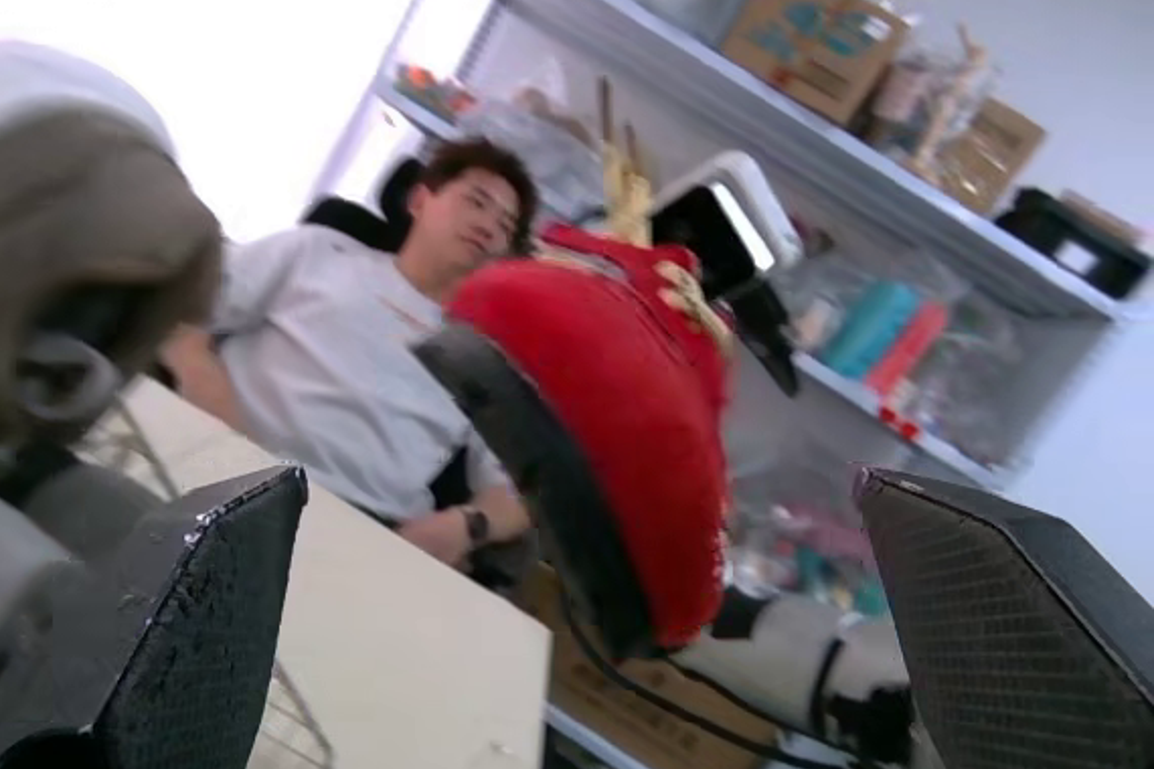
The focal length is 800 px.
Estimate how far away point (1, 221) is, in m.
0.213
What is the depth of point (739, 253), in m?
0.342
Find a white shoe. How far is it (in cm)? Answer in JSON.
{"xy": [35, 233], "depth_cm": 21.2}
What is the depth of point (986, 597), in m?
0.077
